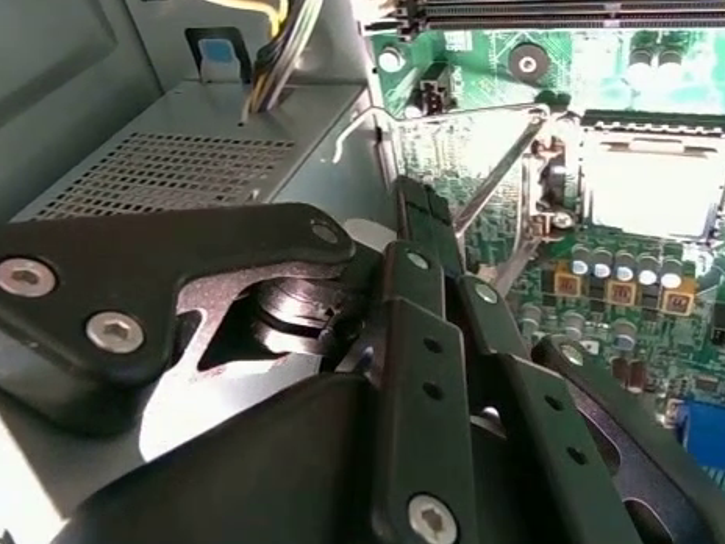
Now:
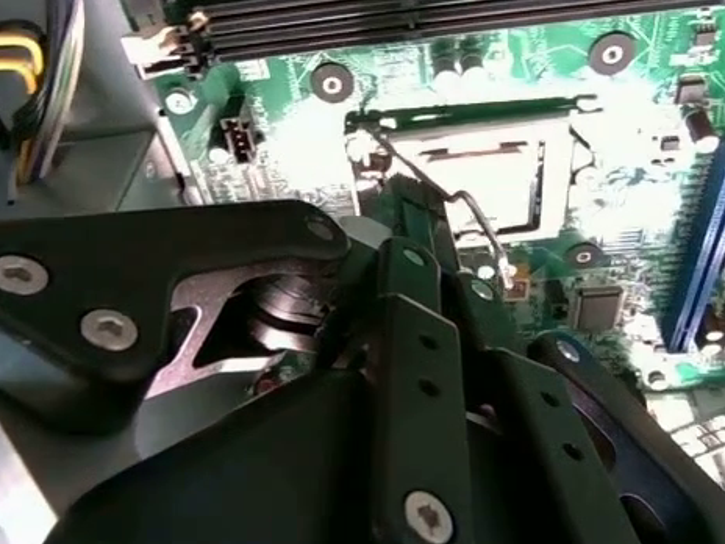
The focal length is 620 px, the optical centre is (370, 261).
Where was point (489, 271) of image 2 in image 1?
[651, 277]
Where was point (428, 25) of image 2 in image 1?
[630, 16]
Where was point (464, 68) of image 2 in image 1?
[661, 63]
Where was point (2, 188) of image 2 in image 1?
[237, 112]
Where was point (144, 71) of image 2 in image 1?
[364, 28]
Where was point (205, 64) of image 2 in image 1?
[415, 29]
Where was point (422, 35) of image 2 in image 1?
[622, 25]
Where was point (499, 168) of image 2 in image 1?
[679, 171]
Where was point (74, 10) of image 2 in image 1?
out of view
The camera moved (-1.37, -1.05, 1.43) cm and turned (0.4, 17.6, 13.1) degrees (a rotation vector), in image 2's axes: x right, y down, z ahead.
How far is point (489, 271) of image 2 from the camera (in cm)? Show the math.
Same point in image 1: (651, 277)
Lens distortion: small
With the camera's turn undone = (651, 277) rotated by (-0.4, -17.6, -13.1) degrees = (442, 242)
Parallax in x = 442 - 489 = -47 px
Pixels from centre = 442 - 370 = 72 px
Depth = (focal length · move right - pixels from centre · move ahead) / parallax = (620 · (-1.37) - 72 · 1.43) / (-47) = (-849.4 - 102.96) / (-47) = -952.36 / (-47) = 20.3 cm
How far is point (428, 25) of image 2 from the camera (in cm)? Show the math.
Same point in image 1: (630, 16)
Lens distortion: small
With the camera's turn undone = (630, 16) rotated by (-0.4, -17.6, -13.1) degrees = (371, 8)
Parallax in x = 371 - 428 = -57 px
Pixels from centre = 371 - 370 = 1 px
Depth = (focal length · move right - pixels from centre · move ahead) / parallax = (620 · (-1.37) - 1 · 1.43) / (-57) = (-849.4 - 1.43) / (-57) = -850.83 / (-57) = 14.9 cm
